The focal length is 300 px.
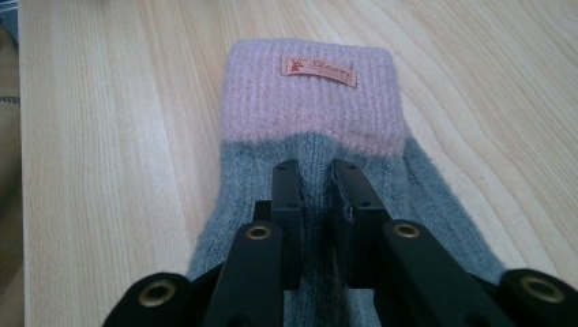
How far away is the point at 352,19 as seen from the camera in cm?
20.0

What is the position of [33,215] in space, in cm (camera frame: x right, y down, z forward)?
(-13.6, 2.8, 15.7)

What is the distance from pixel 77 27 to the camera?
20.4 centimetres

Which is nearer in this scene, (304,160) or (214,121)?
(304,160)

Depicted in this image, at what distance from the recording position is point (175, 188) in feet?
0.525

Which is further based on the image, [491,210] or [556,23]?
[556,23]

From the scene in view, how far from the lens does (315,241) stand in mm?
99

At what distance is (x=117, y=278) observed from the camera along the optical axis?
5.68 inches

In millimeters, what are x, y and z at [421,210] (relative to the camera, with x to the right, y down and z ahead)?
(59, 21, 132)

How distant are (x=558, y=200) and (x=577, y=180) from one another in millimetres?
17

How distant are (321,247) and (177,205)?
9.1 centimetres

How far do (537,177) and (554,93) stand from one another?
2.31 inches

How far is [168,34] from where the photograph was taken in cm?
19.9

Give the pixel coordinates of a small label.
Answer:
(319, 70)

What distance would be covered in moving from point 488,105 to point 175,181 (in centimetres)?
18.6

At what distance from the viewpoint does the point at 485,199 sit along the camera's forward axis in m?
0.154

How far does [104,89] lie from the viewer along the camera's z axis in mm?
184
